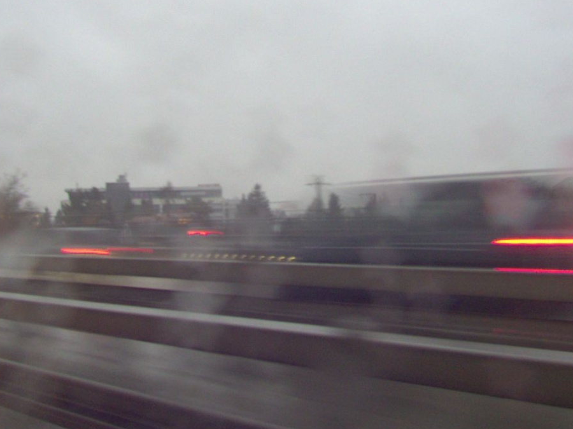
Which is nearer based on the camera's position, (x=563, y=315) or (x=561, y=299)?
(x=561, y=299)

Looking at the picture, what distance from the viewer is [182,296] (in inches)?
219

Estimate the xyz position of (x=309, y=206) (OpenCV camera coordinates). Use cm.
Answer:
(15, -5, 439)

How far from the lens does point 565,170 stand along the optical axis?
19.2 feet

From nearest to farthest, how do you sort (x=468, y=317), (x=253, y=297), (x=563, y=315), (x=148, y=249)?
(x=563, y=315) → (x=468, y=317) → (x=253, y=297) → (x=148, y=249)

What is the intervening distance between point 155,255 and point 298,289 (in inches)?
437

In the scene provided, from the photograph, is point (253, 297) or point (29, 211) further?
point (29, 211)

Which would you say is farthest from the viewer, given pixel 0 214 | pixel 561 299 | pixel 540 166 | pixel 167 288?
pixel 0 214

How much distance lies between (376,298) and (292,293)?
60 centimetres

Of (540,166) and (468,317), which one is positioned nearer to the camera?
(468,317)

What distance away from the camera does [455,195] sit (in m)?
6.09

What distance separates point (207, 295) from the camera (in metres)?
5.45

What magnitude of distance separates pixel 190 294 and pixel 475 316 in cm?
244

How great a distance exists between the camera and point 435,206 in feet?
20.7

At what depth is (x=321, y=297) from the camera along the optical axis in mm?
4519

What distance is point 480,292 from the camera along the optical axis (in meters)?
3.65

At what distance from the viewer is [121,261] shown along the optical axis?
14.6 metres

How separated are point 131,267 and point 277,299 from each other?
10.2 meters

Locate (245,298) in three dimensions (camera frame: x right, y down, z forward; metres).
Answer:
(-0.35, 0.68, 5.21)

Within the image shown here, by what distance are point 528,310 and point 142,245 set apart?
12.0m

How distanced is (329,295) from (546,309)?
136cm

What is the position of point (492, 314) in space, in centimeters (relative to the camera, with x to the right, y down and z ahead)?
(126, 60, 402)

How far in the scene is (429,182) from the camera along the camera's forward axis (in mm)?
6185
